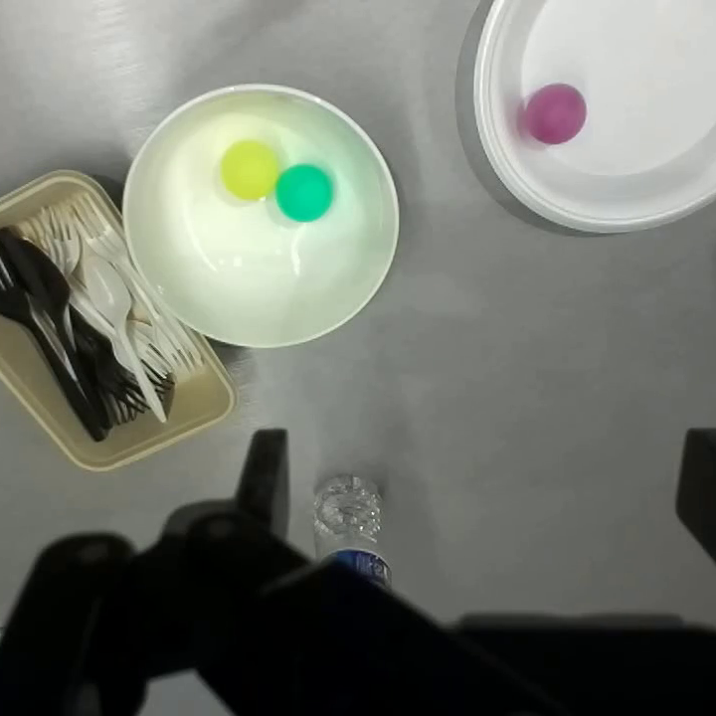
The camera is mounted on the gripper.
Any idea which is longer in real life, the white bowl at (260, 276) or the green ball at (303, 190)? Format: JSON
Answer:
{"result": "white bowl"}
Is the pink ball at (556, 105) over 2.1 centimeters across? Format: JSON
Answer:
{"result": true}
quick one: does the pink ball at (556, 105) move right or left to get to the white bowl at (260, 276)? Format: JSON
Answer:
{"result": "left"}
